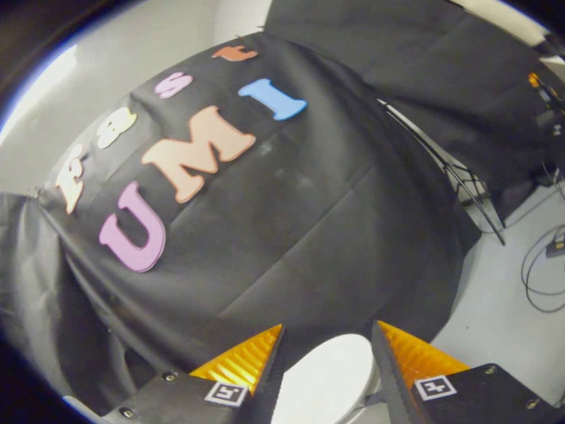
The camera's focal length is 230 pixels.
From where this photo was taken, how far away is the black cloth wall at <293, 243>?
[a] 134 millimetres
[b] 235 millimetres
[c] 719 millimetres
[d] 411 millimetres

[c]

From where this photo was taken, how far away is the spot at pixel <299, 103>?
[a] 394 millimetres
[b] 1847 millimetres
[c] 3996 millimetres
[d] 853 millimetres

[d]

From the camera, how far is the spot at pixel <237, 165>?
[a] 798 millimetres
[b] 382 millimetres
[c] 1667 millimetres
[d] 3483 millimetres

[a]

